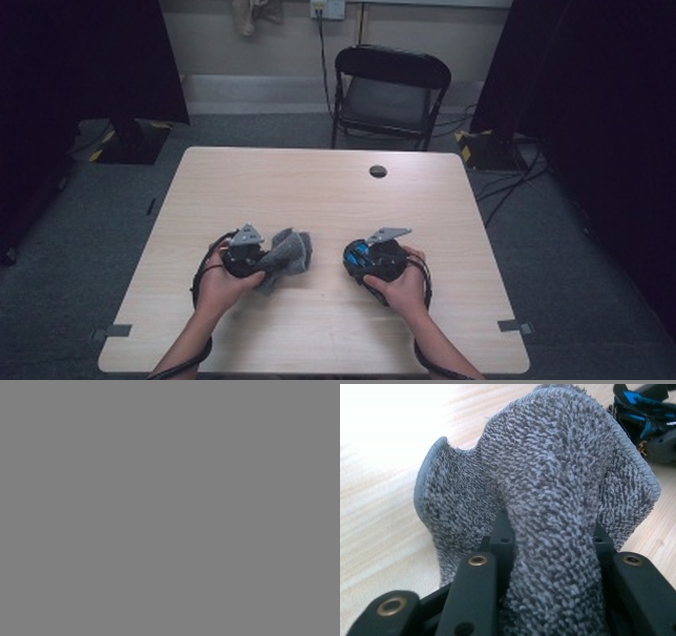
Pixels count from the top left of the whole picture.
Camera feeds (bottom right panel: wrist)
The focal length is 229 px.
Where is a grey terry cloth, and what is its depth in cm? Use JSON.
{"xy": [543, 489], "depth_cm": 7.8}
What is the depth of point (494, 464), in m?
0.092
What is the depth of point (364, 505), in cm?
14.7
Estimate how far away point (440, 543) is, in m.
0.113
